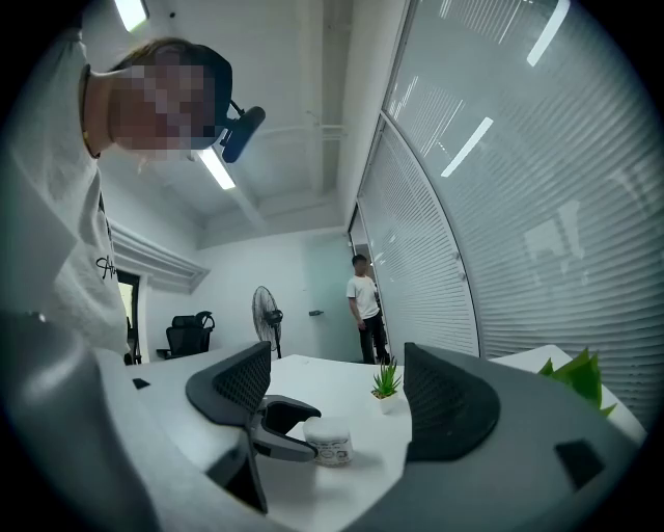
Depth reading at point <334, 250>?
270 cm

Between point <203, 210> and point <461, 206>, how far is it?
402 cm

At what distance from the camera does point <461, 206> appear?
54 cm

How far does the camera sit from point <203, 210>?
265 cm

